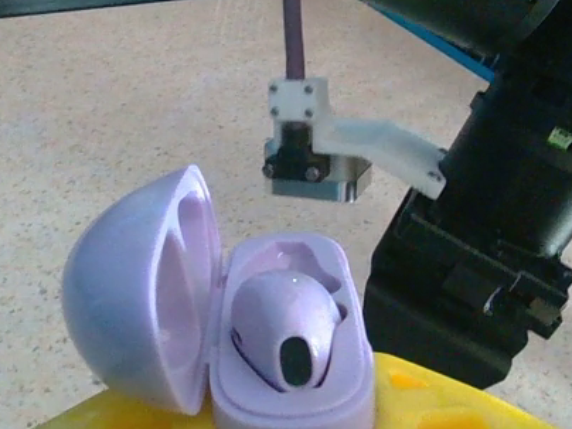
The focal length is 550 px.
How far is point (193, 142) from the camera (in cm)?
50.3
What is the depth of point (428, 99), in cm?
68.6
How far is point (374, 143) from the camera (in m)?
0.21
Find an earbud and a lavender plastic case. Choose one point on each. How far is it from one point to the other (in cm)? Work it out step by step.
Earbud: at (285, 316), depth ≈ 6.3 cm
Lavender plastic case: at (150, 288), depth ≈ 5.8 cm
Gap in the image plane ≈ 1.5 cm
Depth gap = 6.3 - 5.8 = 0.5 cm
Distance = √(gap in the image plane² + depth gap²) = √(1.5² + 0.5²) = 1.6 cm
